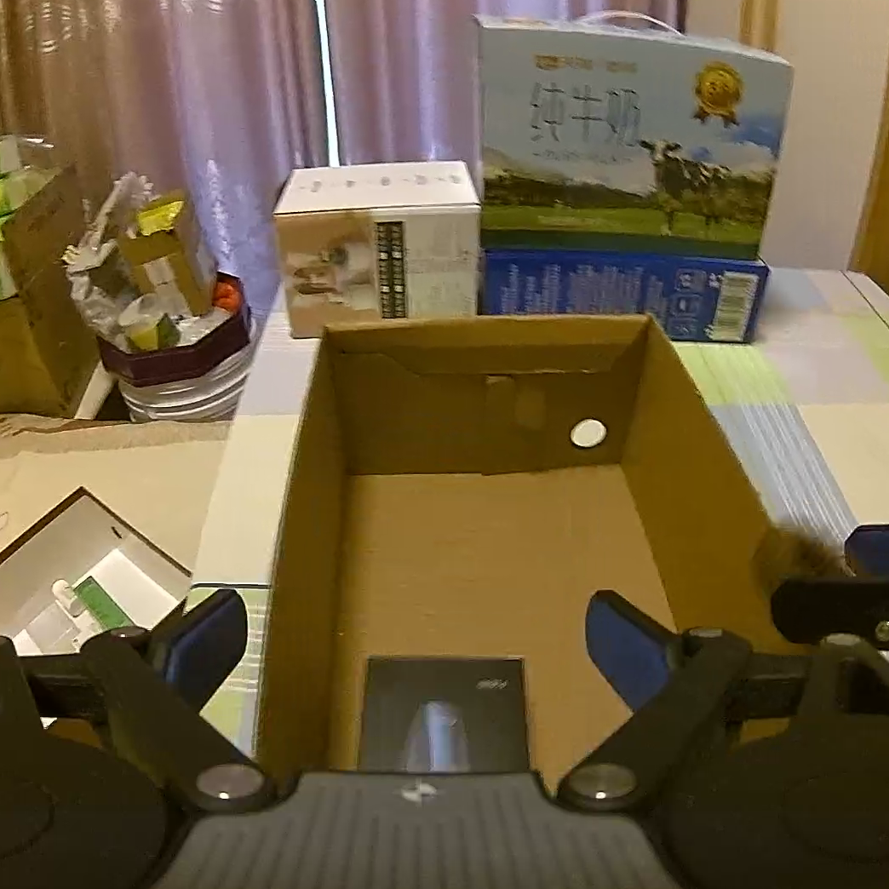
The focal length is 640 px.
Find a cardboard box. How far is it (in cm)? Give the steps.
Pixel: (375, 241)
Opposite edges: (280, 256), (478, 230)
Size in pixels = √((478 - 280)² + (256 - 230)²) = 200 px
Actual size ≈ 18.0 cm
Distance = focal length · actual size / size in pixels = 640 · 18.0 / 200 = 57.6 cm
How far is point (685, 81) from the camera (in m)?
0.43
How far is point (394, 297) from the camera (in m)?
0.59
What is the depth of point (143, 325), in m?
1.02
